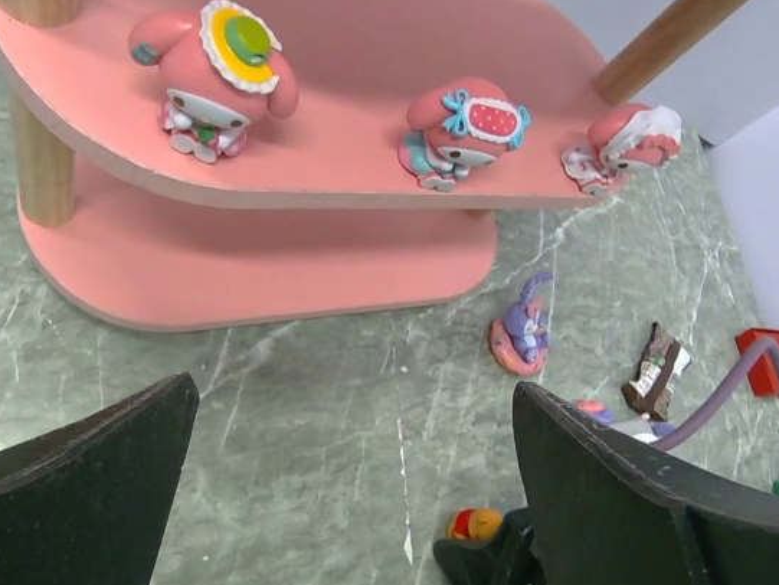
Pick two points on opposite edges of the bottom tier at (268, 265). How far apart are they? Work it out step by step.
Physical size ≈ 33.6 cm
Edges: (24, 232), (465, 292)
Size in pixels = sqrt((465 - 24)^2 + (292 - 232)^2) = 445 px
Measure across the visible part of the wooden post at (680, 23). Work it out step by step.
Physical size ≈ 2.9 cm
Edges: (667, 7), (696, 42)
Size in pixels = sqrt((696 - 667)^2 + (42 - 7)^2) = 45 px
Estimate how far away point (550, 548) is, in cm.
11.6
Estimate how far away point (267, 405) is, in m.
0.411
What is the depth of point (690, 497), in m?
0.073
